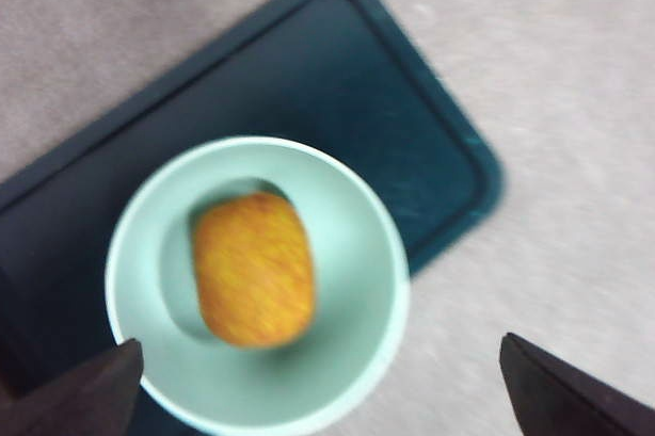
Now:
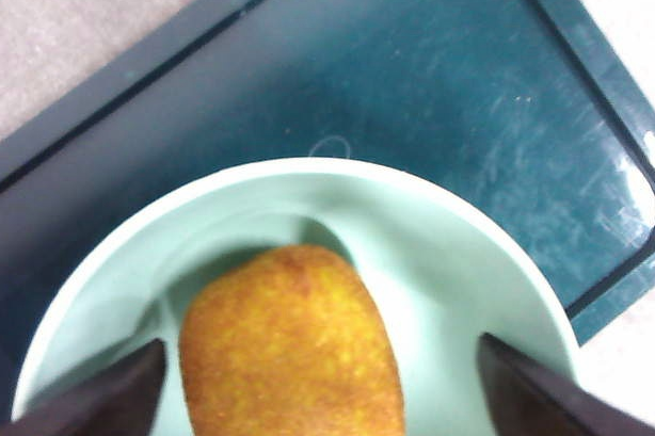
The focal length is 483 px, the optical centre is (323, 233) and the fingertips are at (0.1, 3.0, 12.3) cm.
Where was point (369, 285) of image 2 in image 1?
[300, 215]
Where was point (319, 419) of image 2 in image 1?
[265, 276]
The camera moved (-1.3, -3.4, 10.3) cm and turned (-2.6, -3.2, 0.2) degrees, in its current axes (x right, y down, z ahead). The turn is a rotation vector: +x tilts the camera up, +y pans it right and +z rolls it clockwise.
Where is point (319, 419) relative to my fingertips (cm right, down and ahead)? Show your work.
Match in image 1: (265, 276)
Lens distortion: small
Corrected for the turn = (265, 276) rotated by (2.6, 3.2, -0.2) degrees = (292, 254)
Shift in y = 254 − 419 = -165 px
Pixels from centre = 254 − 233 = 21 px
Depth = (focal length × move down − pixels from centre × move ahead) / shift = (483 × (-3.4) − 21 × 10.3) / (-165) = (-1642.2 − 216.3) / (-165) = -1858.5 / (-165) = 11.3 cm
Right of the camera = (x − centre x) × depth / focal length = (319 − 323) × 11.3 / 483 = -0.1 cm
Down from the camera = (y − centre y) × depth / focal length = (419 − 233) × 11.3 / 483 = 4.4 cm
Offset = (right, down, depth) − fingertips = (-0.1, 4.4, 11.3) − (0.1, 3.0, 12.3) = (-0.2, 1.4, -1.0) cm
Between the fingers? yes
